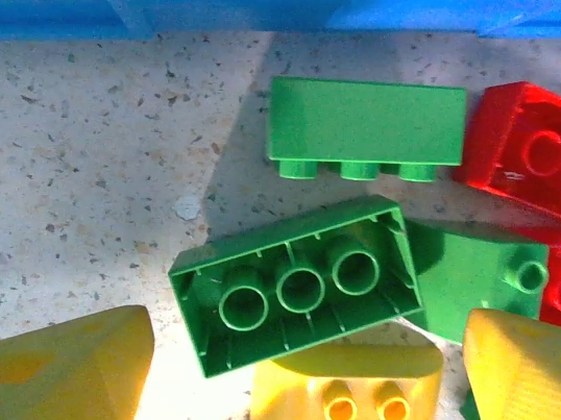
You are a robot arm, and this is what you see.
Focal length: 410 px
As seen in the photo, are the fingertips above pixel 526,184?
No.

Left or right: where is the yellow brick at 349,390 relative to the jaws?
From what I can see, right.

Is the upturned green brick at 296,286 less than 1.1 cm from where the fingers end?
No.

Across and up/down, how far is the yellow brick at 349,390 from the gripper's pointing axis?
Move 0.013 m to the right and 0.034 m down.

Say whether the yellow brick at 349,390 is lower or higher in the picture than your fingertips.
In the picture, the yellow brick at 349,390 appears lower than the fingertips.

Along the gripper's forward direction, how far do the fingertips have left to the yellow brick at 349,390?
About 0.009 m along the axis.

